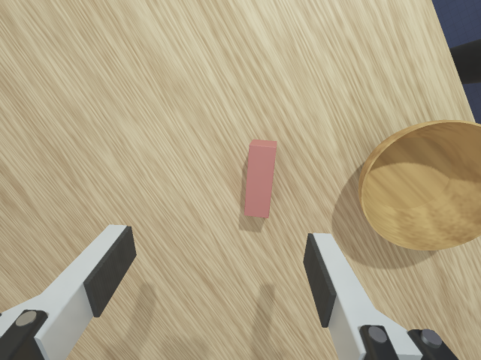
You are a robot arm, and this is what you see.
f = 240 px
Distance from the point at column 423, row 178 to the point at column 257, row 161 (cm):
12.5 cm
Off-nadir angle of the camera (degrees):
20°
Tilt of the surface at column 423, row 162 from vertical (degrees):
90°
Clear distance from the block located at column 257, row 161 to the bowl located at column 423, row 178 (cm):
5.8 cm
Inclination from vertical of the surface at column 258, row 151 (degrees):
90°
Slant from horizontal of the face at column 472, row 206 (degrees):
69°
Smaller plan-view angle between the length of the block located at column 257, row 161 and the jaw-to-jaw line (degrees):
88°
